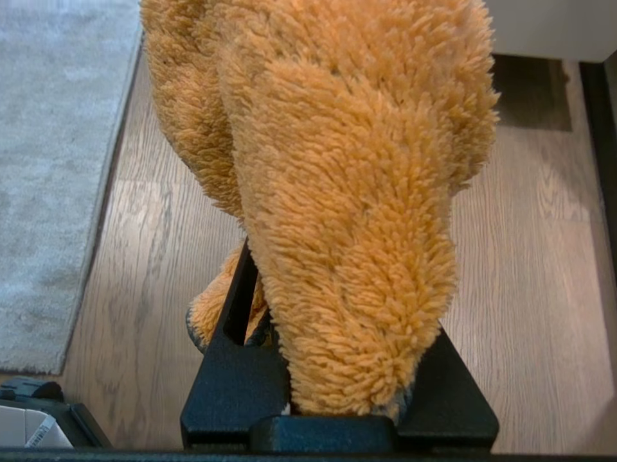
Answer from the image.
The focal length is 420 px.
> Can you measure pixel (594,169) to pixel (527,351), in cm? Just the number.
39.2
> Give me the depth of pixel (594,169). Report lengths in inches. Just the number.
32.6
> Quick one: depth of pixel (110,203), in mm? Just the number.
695
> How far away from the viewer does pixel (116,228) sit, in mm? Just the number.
682
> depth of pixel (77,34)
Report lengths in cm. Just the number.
77.9
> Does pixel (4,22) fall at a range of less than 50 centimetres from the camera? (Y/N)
N
